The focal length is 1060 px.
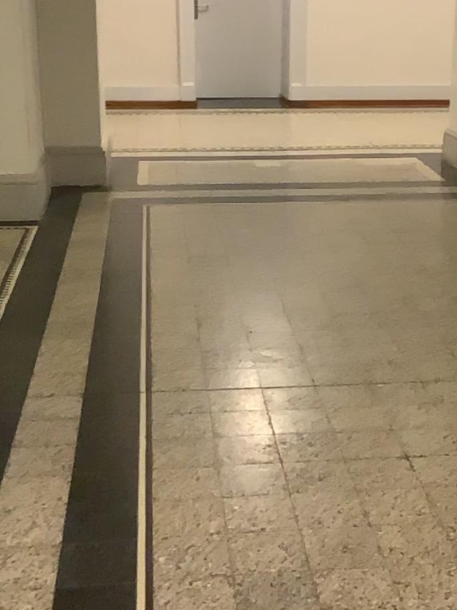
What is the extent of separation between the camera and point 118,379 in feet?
13.0

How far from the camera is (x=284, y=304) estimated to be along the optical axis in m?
4.81

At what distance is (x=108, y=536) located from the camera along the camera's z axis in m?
2.94

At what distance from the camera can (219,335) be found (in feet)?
14.6

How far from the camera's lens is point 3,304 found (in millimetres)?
4712

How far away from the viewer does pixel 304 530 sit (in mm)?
2952

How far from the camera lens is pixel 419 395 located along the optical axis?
3.84 metres

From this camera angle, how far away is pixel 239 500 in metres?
3.11

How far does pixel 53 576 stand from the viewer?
2.76 meters
